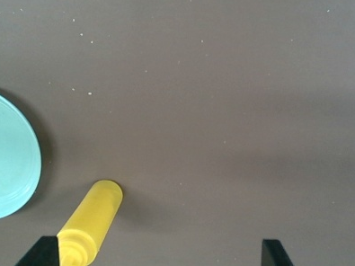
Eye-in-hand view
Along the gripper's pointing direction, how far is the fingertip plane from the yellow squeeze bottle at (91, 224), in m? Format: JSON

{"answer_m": 0.223}

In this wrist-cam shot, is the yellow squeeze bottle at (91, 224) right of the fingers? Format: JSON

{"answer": false}

